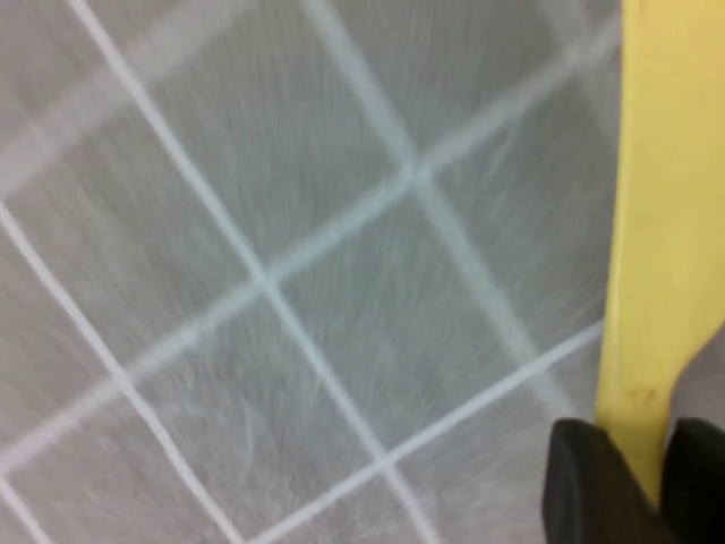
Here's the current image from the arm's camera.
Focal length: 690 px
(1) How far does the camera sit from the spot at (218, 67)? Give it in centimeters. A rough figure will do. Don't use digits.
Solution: Sixteen centimetres.
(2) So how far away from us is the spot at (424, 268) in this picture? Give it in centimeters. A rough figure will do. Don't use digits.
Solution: Seventeen centimetres.
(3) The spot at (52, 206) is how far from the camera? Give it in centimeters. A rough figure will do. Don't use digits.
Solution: Seventeen centimetres.
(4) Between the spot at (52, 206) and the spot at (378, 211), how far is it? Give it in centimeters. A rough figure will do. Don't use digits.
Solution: Eight centimetres.
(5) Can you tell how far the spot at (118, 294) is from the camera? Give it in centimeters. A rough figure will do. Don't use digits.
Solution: Seventeen centimetres.
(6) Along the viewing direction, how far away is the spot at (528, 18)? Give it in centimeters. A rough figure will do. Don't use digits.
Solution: Sixteen centimetres.
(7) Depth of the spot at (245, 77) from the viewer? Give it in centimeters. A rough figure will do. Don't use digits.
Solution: Sixteen centimetres.
